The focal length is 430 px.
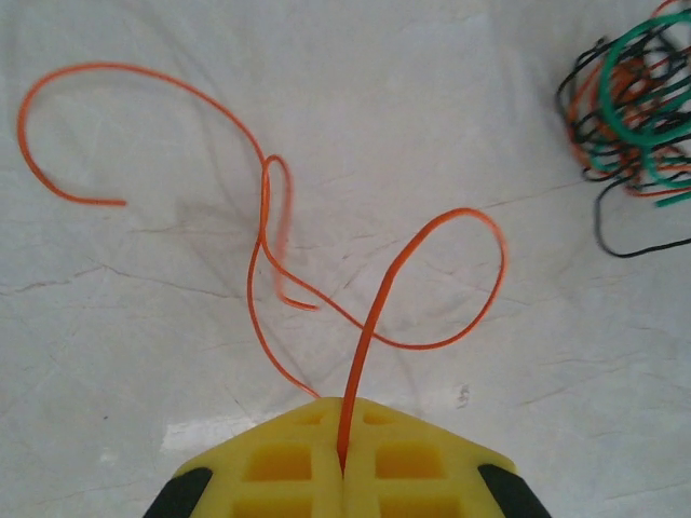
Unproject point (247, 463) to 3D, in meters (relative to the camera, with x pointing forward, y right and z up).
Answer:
(0.066, -0.014, -0.032)

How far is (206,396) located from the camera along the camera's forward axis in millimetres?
168

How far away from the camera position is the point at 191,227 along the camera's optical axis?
0.16 meters

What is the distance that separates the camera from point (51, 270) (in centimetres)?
15.0

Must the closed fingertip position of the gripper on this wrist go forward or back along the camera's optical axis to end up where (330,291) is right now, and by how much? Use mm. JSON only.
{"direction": "forward", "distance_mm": 83}

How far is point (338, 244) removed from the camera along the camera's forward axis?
17.5 centimetres

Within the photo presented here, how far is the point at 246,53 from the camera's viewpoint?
0.16 meters

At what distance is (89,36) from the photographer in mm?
145

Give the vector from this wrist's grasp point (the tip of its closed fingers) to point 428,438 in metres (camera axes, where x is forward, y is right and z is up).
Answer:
(-0.021, 0.014, 0.005)

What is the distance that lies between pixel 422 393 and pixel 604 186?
0.435 ft

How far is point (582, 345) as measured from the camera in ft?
0.69

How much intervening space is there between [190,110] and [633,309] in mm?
230

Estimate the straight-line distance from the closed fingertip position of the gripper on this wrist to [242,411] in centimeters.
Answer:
9.3

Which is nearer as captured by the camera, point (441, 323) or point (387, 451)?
point (387, 451)

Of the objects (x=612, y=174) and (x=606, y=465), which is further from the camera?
(x=606, y=465)

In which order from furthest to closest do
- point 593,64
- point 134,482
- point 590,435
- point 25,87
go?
point 590,435
point 593,64
point 134,482
point 25,87

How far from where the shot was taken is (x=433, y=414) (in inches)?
7.64

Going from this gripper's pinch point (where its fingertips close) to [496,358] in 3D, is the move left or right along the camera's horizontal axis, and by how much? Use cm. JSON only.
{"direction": "right", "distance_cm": 7.3}

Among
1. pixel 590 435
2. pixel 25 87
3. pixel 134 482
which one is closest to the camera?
pixel 25 87

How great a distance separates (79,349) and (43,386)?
18 mm

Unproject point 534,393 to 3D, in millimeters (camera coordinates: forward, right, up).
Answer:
(207, 96, -65)

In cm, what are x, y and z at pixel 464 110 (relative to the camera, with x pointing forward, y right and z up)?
(18.2, 5.4, 6.5)

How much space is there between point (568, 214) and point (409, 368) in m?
0.10

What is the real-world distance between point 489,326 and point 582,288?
0.05 metres

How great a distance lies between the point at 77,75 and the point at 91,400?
0.12 meters

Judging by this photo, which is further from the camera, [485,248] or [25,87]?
[485,248]

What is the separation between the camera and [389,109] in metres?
0.17
